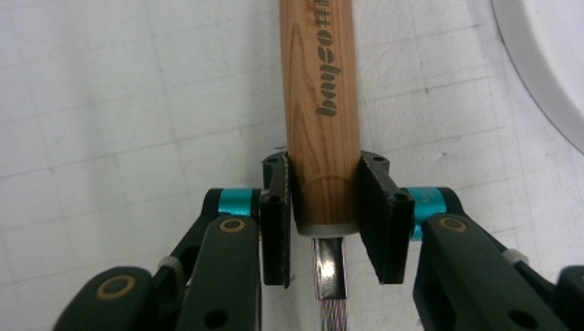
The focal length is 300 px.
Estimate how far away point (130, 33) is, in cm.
10.9
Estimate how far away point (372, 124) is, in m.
0.112
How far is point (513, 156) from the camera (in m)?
0.113
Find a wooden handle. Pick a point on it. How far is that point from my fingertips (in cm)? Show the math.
Where the fingertips would meet: at (315, 182), depth ~ 11.2 cm
Wooden handle: at (314, 19), depth ~ 8.1 cm
Forward = object depth - fingertip depth = 8.1 - 11.2 = -3.1 cm
Right of the fingertips ~ -0.3 cm
Down from the fingertips ~ -4.6 cm
Distance = sqrt(forward**2 + right**2 + down**2) = sqrt((-3.1)**2 + (-0.3)**2 + (-4.6)**2) = 5.6 cm
